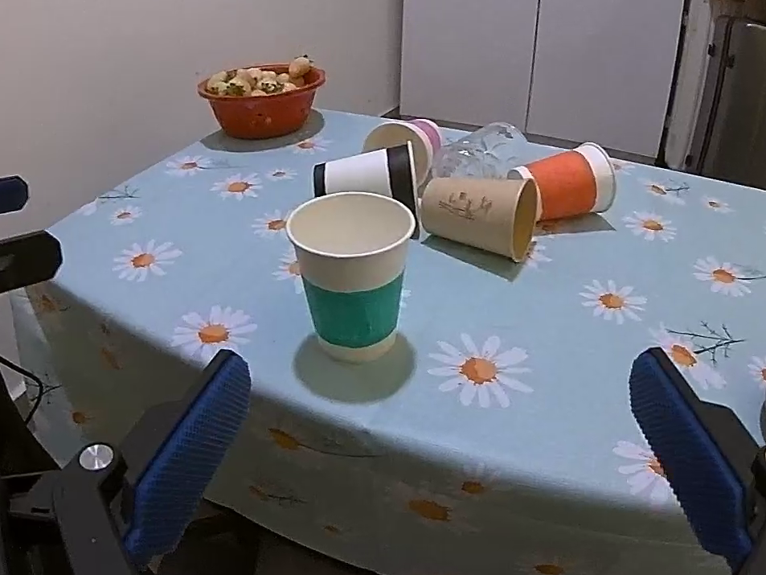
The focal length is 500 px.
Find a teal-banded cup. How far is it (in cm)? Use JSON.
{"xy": [332, 223], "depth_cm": 31.0}
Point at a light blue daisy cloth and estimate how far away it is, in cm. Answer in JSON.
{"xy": [484, 462], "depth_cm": 24.6}
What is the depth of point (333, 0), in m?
1.355
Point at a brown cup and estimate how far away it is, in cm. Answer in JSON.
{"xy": [480, 212], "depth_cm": 39.5}
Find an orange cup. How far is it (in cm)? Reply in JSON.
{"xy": [578, 179], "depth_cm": 45.0}
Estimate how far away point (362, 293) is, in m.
0.273
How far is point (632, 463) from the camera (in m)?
0.241
